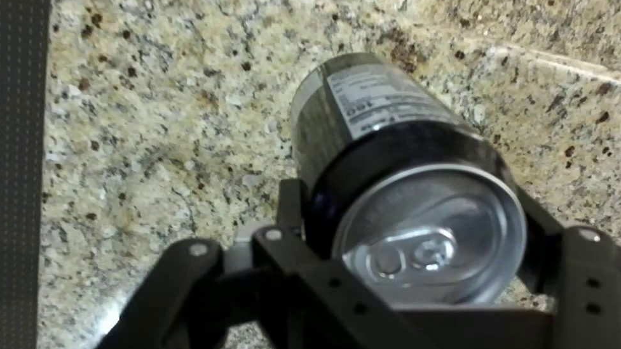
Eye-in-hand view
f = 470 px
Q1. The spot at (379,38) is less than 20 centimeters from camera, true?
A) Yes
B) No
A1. B) No

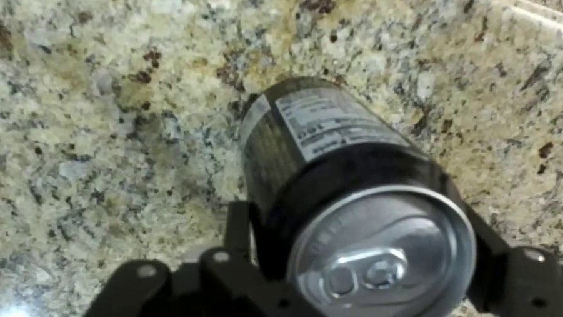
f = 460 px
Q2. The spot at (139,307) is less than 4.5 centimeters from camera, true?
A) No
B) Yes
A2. A) No

